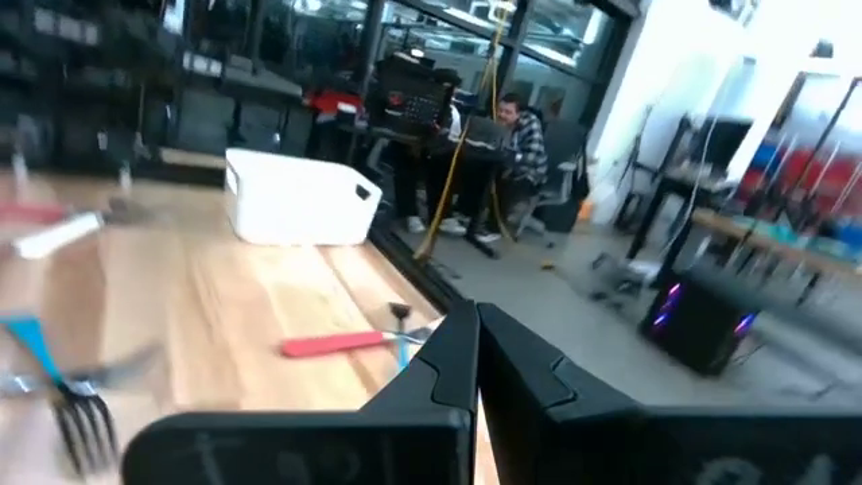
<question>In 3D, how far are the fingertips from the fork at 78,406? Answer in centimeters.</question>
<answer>29.5 cm.</answer>
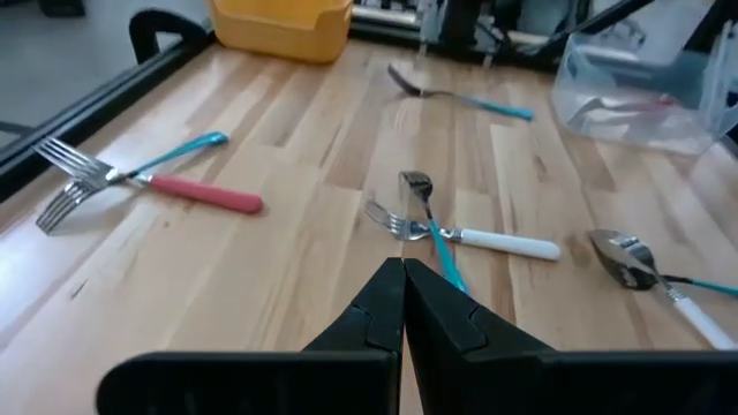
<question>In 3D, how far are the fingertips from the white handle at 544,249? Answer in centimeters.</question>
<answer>24.3 cm.</answer>
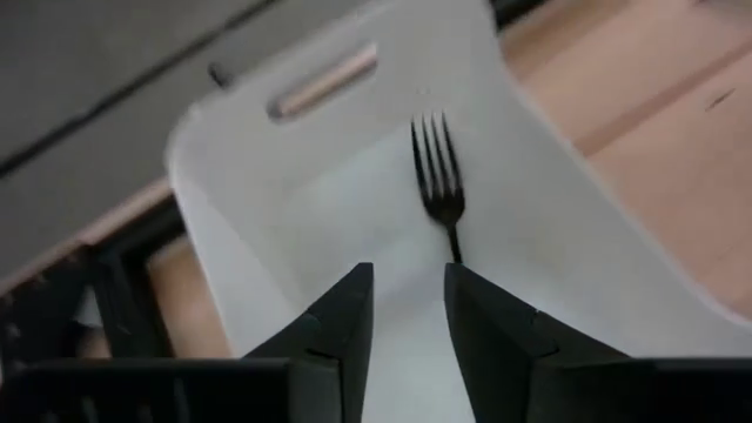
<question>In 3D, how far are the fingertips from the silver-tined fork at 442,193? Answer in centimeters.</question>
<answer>10.2 cm.</answer>
